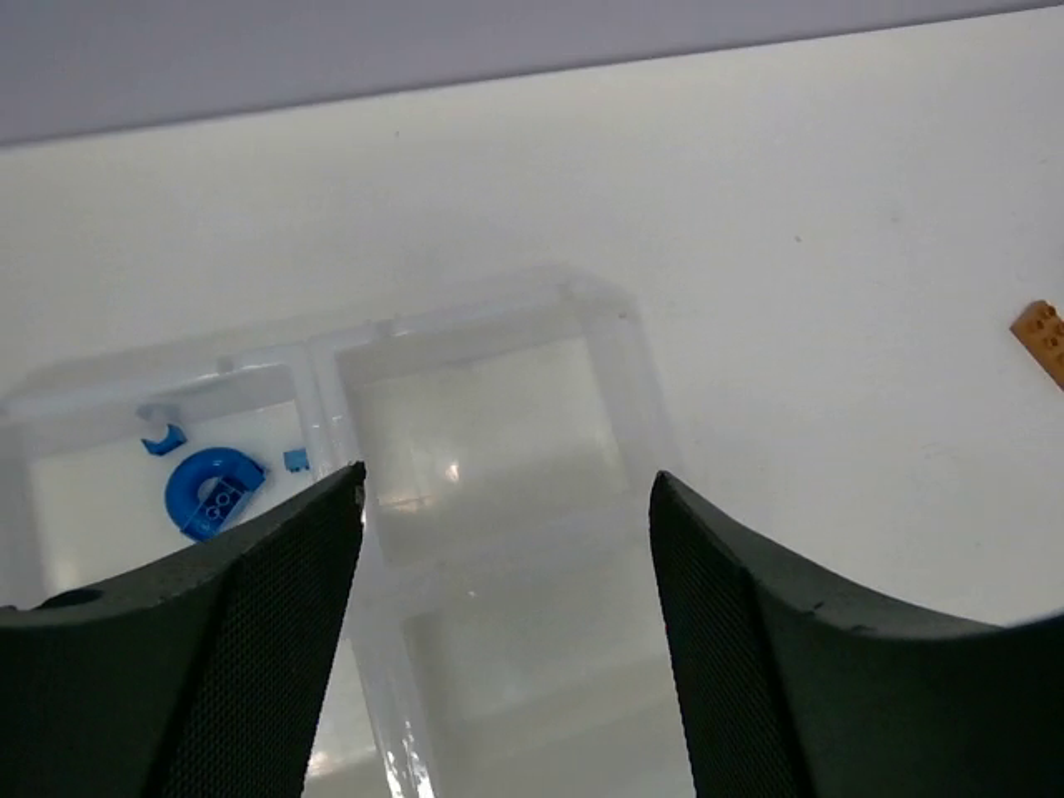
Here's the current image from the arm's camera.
> In three-dimensional space, how far apart are the round blue lego at (213, 491) and the orange brick at (1041, 341)?
About 21.5 inches
> Work out which of the orange brick and the round blue lego is closer to the camera.
The round blue lego
> Quick check: width of the round blue lego?
About 1.8 inches
